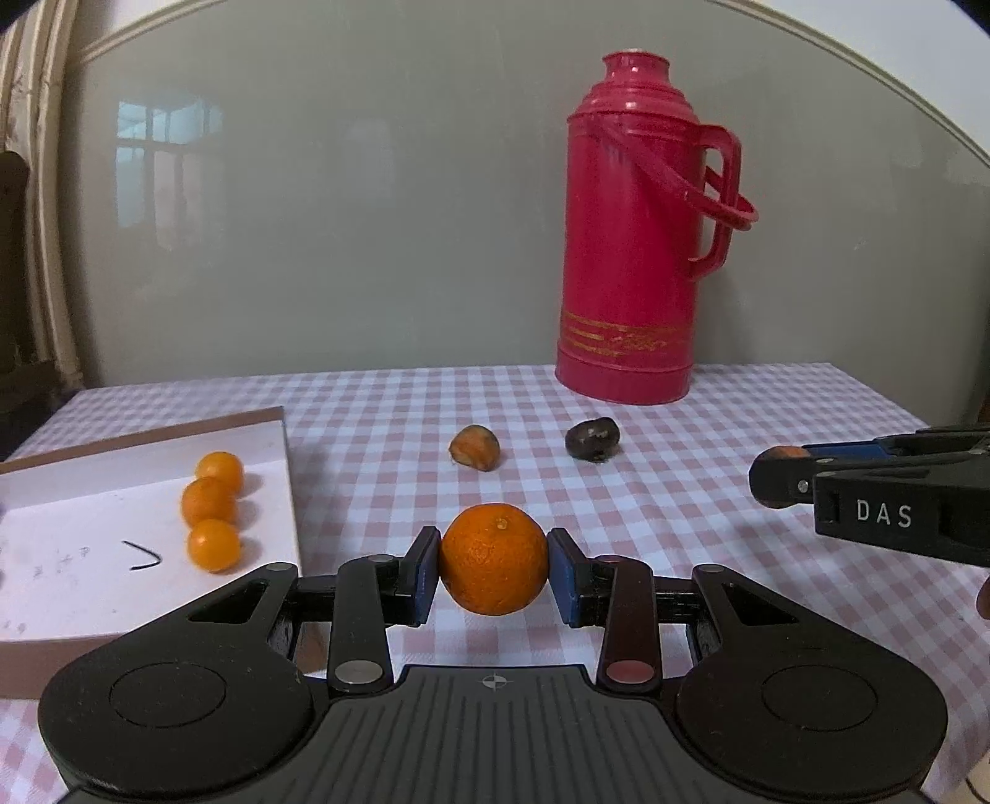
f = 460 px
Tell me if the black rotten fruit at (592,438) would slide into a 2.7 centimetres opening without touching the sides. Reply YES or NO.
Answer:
NO
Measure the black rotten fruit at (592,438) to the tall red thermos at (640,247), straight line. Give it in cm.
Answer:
19 centimetres
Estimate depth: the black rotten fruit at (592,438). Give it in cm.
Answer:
34 centimetres
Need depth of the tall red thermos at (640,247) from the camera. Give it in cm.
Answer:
38 centimetres
